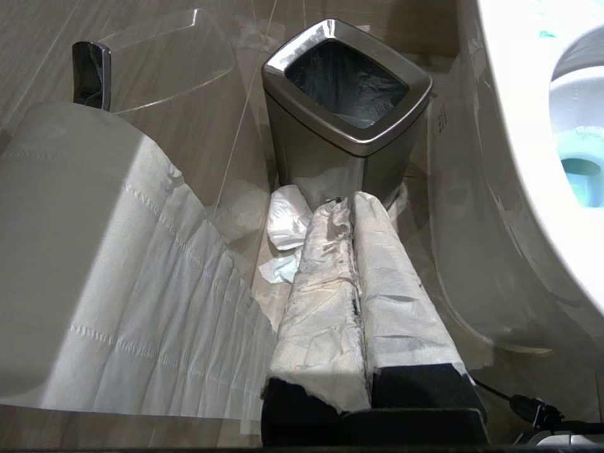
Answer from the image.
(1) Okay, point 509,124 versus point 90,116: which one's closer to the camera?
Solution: Point 90,116.
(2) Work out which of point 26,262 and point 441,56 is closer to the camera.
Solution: Point 26,262.
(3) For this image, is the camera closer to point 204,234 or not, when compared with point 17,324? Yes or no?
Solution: No.
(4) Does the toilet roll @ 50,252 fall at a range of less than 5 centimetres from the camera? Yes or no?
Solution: No.
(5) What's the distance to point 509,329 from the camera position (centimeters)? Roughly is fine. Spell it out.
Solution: Fifty-seven centimetres.
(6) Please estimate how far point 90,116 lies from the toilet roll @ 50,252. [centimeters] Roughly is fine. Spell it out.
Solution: Five centimetres.
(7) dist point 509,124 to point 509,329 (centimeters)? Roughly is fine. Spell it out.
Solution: Thirty-two centimetres.
